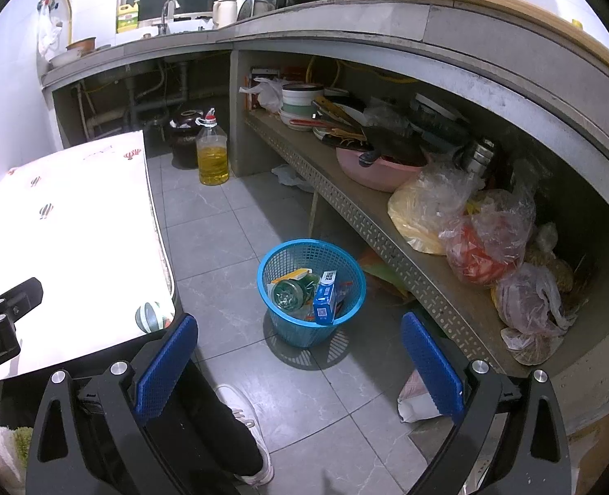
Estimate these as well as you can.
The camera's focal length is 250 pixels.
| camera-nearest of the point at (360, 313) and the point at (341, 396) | The point at (341, 396). |
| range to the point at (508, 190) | 490 mm. |
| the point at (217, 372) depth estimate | 582 mm. |
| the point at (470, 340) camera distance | 340 mm. |
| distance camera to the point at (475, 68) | 175 mm. |
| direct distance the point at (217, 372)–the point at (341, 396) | 335 mm. |
